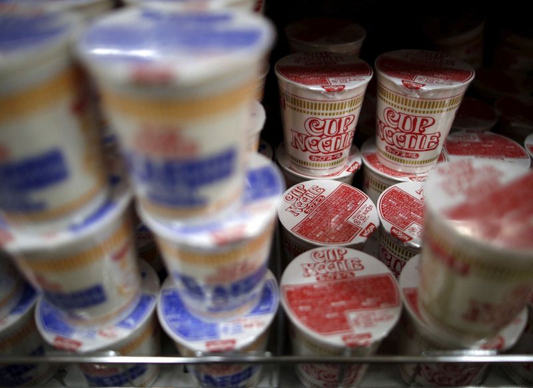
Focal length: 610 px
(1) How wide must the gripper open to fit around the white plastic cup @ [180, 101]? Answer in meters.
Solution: about 0.081 meters
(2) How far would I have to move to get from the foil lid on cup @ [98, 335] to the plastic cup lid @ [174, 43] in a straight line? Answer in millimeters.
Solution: about 214 millimeters
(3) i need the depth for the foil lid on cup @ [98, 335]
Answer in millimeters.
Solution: about 426 millimeters
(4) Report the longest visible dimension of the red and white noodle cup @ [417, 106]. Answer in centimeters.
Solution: about 10.6 centimeters
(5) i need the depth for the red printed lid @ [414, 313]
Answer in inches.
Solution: about 17.1 inches
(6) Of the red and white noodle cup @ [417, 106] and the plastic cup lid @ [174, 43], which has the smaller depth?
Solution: the plastic cup lid
